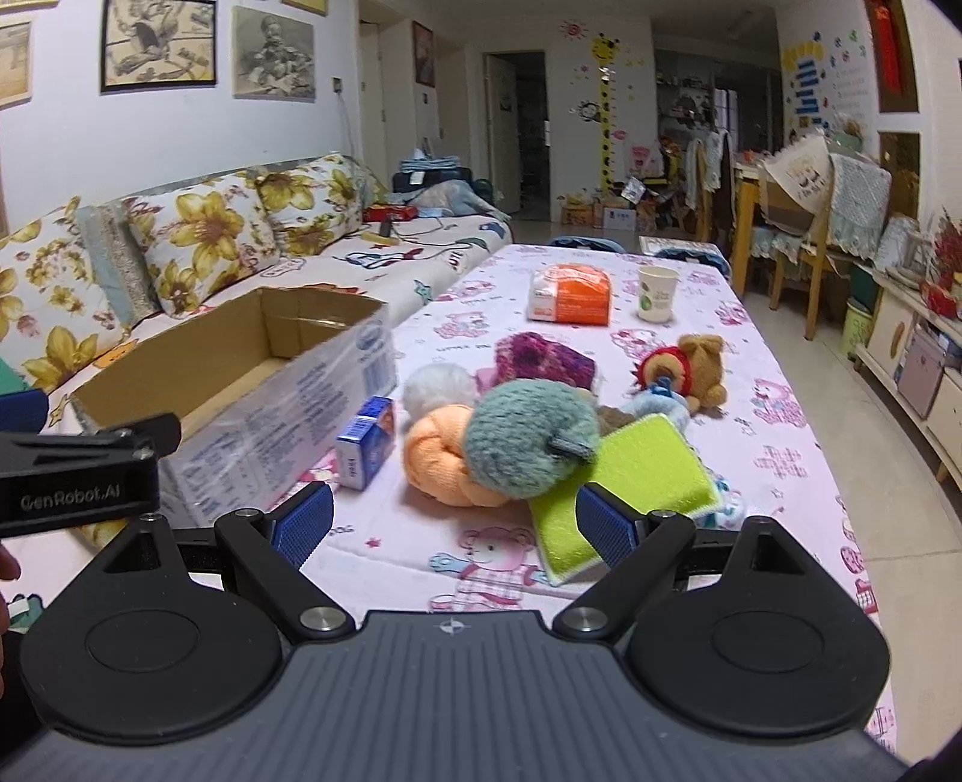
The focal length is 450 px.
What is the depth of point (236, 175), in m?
1.228
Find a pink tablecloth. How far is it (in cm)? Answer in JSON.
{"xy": [775, 446], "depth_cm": 33.1}
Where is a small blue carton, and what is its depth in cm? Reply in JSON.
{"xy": [364, 443], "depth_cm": 31.6}
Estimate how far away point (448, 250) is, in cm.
148.0
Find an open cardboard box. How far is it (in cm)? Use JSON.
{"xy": [240, 373], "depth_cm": 49.8}
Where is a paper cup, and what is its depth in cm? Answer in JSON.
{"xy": [656, 293], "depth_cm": 60.6}
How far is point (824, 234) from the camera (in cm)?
138.1
